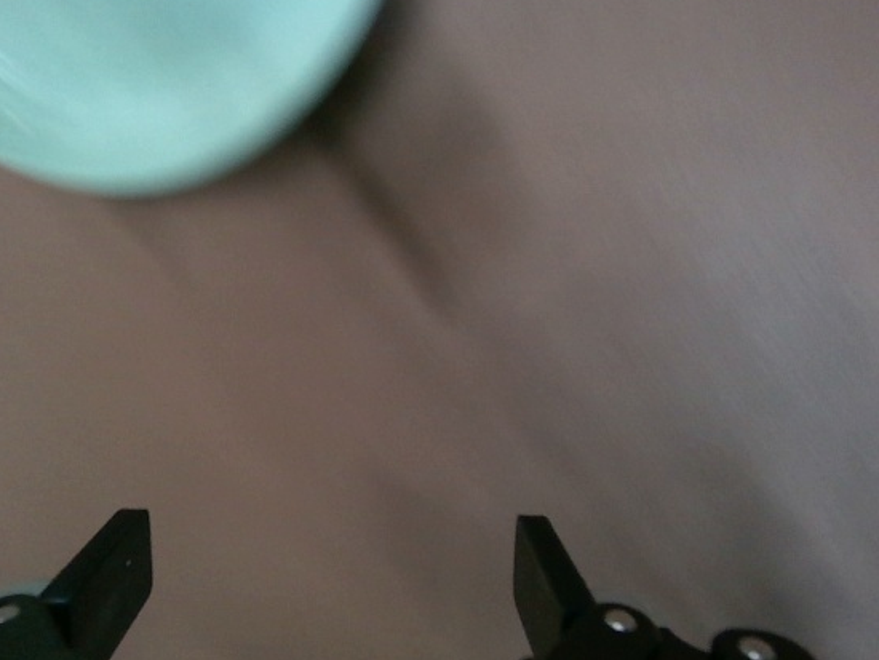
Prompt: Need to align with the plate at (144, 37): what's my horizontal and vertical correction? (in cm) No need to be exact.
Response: Left: 6 centimetres, then up: 15 centimetres

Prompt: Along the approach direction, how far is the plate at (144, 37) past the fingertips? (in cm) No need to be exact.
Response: 4 centimetres

